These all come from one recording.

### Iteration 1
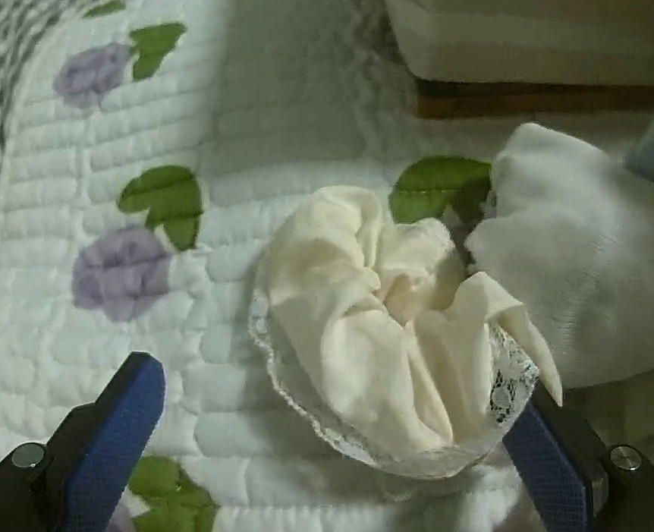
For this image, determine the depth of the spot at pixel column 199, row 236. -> ~16.4 cm
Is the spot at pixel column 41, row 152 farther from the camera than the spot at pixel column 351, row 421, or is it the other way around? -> the spot at pixel column 41, row 152
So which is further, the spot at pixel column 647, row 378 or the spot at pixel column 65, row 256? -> the spot at pixel column 65, row 256
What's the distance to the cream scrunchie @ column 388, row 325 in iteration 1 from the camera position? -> ~9.9 cm

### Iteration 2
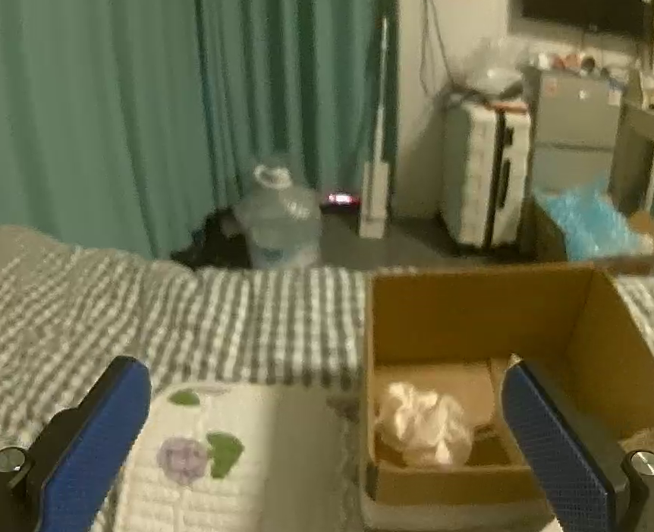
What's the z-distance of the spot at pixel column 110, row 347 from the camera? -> ~47.8 cm
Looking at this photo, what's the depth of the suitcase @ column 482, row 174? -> ~174.5 cm
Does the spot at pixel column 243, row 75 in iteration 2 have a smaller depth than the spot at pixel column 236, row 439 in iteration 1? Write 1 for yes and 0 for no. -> 0
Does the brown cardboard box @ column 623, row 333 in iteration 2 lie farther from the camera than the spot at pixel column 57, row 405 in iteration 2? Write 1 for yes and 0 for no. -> 0
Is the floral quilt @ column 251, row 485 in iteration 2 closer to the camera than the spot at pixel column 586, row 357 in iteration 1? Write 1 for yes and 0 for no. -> 0
